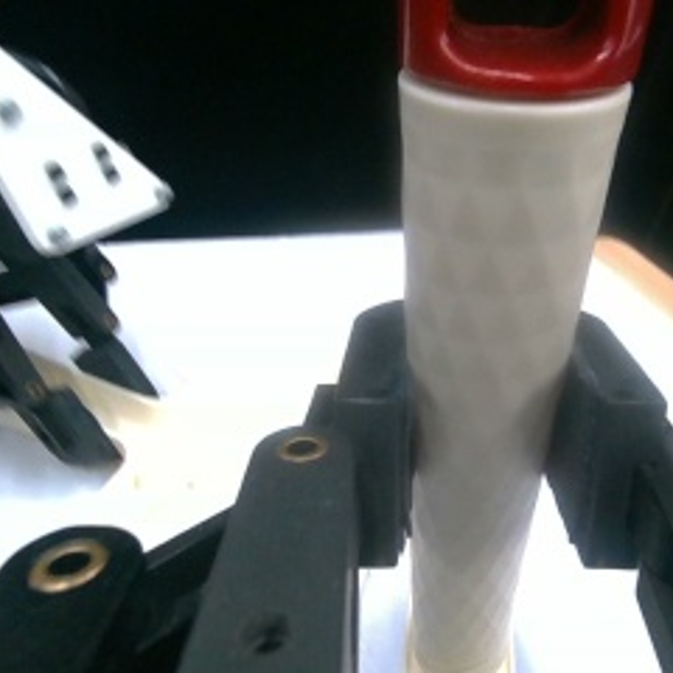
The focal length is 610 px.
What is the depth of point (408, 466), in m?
0.085
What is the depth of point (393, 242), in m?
0.476
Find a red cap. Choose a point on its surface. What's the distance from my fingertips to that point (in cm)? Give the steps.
Where the fingertips would meet: at (473, 371), depth: about 11.2 cm
Red cap: at (573, 60), depth: about 6.2 cm
Ahead = object depth - fingertip depth = 6.2 - 11.2 = -5.0 cm
Right of the fingertips: about 0.6 cm
Down from the fingertips: about -3.5 cm
Straight-line distance = sqrt(ahead^2 + right^2 + down^2) = sqrt((-5.0)^2 + 0.6^2 + (-3.5)^2) = 6.1 cm
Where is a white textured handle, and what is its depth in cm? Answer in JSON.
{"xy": [506, 172], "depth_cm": 6.7}
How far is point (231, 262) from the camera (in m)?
0.406
